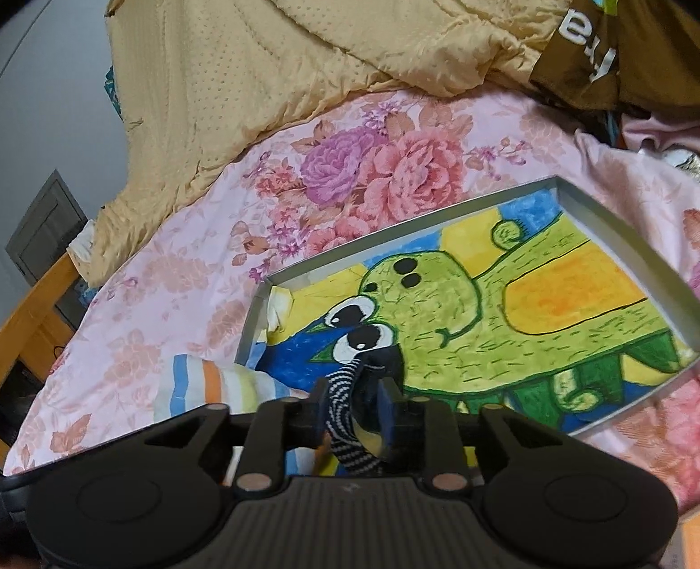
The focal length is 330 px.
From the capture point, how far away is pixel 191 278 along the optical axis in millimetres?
412

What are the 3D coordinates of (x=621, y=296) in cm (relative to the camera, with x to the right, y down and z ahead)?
(20.8, 0.6, 19.3)

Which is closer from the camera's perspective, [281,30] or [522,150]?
[522,150]

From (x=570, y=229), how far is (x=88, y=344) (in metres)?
0.55

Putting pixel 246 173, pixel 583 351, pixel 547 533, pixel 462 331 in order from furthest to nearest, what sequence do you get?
pixel 246 173 → pixel 462 331 → pixel 583 351 → pixel 547 533

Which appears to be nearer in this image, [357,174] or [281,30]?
[357,174]

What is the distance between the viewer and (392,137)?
0.44 meters

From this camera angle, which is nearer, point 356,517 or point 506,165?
point 356,517

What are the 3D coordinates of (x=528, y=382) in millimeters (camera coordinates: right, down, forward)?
(116, 62, 187)

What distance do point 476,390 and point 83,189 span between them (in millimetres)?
1565

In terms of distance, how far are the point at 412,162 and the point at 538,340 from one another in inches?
11.58

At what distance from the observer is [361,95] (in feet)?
1.60

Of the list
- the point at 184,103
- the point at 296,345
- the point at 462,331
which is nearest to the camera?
the point at 462,331

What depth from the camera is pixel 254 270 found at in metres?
0.40

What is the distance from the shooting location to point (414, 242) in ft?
1.14

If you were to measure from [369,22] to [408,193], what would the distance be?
38.6cm

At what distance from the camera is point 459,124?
15.92 inches

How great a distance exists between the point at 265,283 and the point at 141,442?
1.044 ft

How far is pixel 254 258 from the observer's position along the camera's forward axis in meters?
0.41

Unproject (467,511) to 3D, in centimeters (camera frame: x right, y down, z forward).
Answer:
(2.0, 3.8, 4.5)

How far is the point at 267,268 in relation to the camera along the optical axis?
1.324 ft

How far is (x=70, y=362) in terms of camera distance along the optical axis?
0.926ft

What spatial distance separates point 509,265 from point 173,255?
446 mm
